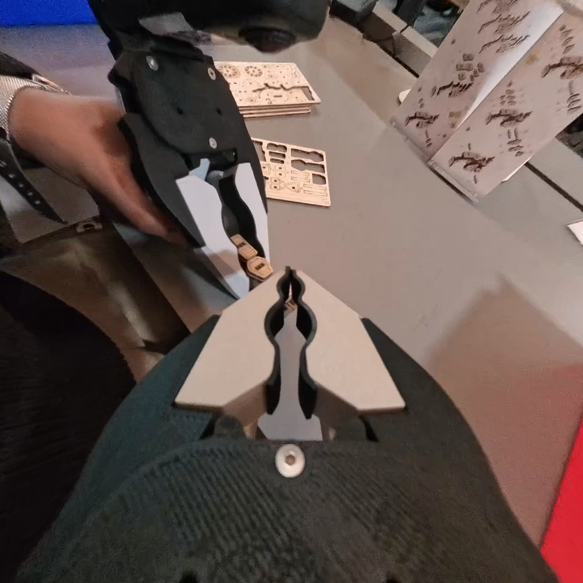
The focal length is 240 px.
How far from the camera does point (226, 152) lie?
0.544 ft

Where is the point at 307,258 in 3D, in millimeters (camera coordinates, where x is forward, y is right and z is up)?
(244, 16, 33)

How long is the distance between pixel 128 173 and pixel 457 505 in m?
0.20

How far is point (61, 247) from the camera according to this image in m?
0.29

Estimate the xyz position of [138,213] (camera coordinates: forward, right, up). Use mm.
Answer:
(161, -101, 51)

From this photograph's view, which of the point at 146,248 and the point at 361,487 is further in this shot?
the point at 146,248

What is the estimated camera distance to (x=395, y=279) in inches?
10.15

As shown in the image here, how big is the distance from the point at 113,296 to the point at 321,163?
28.9 centimetres

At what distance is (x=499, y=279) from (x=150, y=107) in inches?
14.50

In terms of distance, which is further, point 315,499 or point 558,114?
point 558,114

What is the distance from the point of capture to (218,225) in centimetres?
16.2

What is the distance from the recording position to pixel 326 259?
0.25 metres

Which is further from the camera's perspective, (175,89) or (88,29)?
(88,29)

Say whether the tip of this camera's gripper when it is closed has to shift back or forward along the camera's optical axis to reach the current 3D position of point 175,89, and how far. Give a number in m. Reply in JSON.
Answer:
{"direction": "back", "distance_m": 0.020}

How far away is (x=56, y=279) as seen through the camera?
0.858 ft

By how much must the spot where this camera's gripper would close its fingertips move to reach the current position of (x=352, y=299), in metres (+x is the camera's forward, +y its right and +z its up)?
(0.084, 0.059, -0.022)

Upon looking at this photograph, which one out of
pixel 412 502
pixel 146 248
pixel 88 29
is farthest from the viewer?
pixel 88 29

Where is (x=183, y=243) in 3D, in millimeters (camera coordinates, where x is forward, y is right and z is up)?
(183, -81, 36)

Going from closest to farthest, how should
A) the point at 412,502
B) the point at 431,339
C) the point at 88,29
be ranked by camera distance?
the point at 412,502 → the point at 431,339 → the point at 88,29

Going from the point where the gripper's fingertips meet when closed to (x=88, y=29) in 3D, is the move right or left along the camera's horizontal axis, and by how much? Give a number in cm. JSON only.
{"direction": "left", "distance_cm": 25.8}

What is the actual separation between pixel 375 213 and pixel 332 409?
0.27 m

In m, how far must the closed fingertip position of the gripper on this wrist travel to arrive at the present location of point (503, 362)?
0.25

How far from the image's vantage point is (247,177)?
18.1 centimetres

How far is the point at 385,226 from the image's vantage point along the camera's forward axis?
28.6cm

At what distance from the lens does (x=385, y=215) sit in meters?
0.29

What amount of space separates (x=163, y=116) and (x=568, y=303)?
1.494 ft

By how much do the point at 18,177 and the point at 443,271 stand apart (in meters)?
0.38
